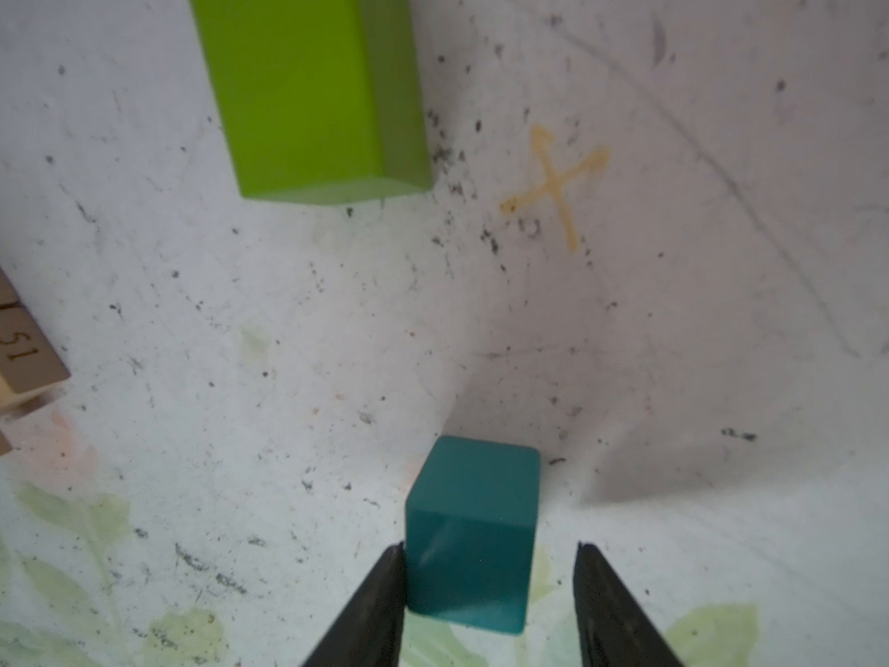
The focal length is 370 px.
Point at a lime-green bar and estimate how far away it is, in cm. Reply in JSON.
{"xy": [313, 73], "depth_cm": 6.0}
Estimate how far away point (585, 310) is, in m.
0.093
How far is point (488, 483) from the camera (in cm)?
9.1
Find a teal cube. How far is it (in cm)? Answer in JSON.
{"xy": [473, 498], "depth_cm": 8.6}
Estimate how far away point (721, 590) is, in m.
0.110
